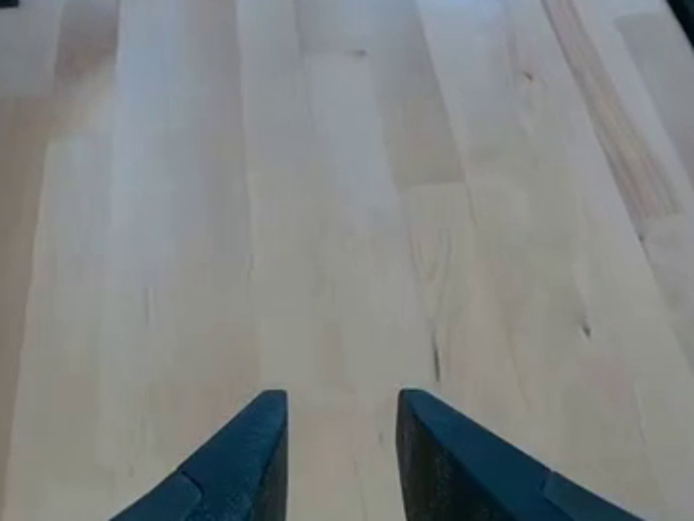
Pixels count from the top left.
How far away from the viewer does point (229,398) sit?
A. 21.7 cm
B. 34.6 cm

B.

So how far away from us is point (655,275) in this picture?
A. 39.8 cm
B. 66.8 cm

A.

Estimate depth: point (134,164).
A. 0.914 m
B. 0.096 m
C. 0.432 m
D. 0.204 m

C.

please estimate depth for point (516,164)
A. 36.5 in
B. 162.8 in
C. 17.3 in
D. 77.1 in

C.

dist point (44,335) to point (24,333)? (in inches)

0.5 in

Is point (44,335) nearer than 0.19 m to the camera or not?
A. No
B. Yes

A.

